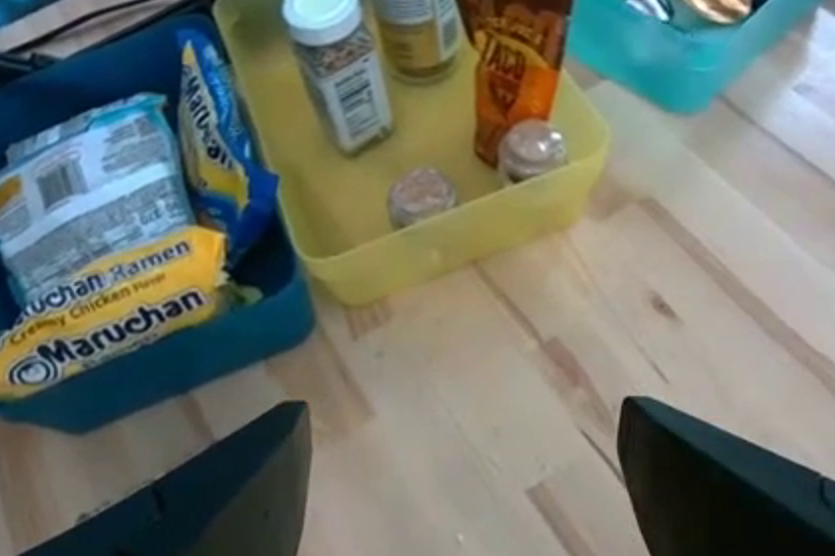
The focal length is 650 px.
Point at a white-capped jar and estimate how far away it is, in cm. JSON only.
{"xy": [334, 47], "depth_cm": 37.3}
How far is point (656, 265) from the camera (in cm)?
38.9
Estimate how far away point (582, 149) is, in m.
0.373
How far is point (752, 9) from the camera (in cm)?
46.1
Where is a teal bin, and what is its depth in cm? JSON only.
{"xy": [676, 59], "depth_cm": 40.3}
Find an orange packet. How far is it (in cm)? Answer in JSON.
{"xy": [516, 9], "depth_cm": 35.1}
